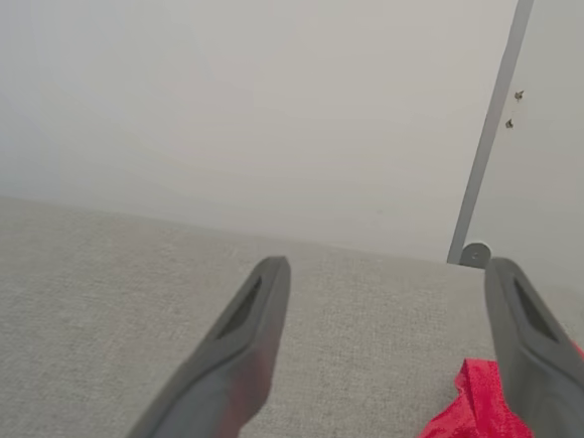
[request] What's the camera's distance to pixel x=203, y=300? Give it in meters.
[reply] 0.369 m
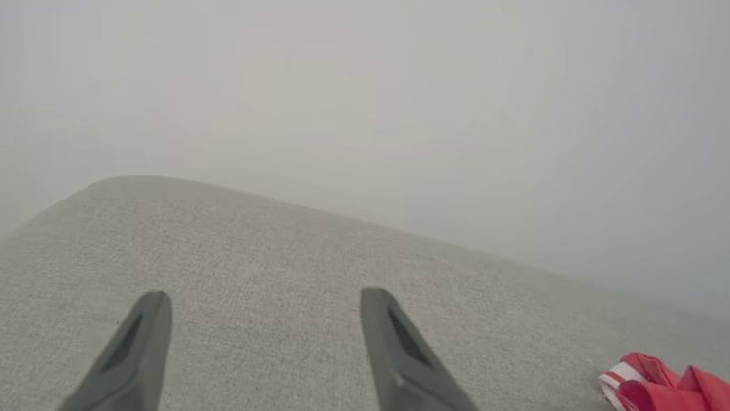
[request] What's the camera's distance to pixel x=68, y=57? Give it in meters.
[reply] 0.600 m
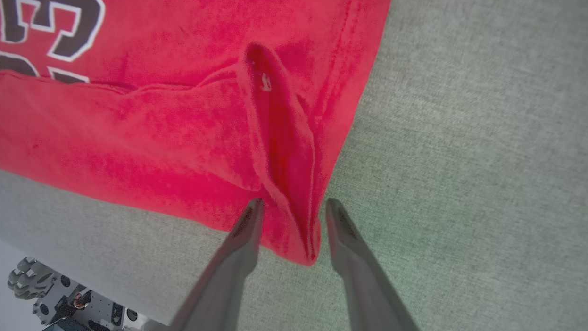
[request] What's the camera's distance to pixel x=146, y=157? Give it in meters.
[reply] 0.127 m
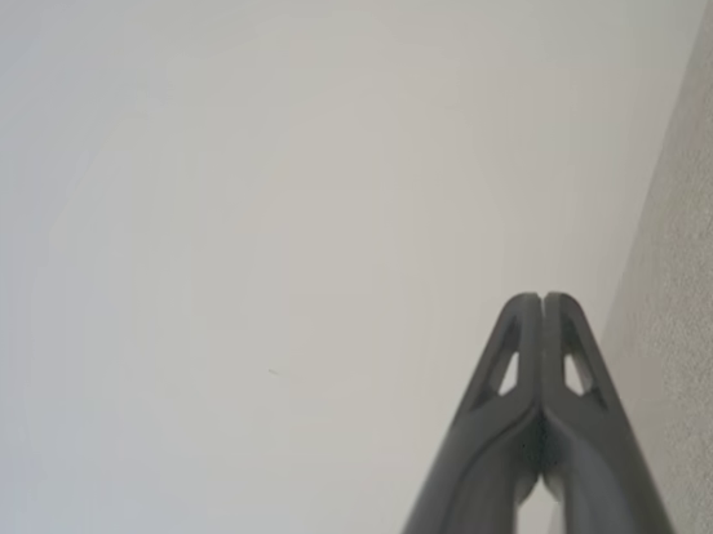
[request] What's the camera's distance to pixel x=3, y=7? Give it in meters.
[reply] 0.562 m
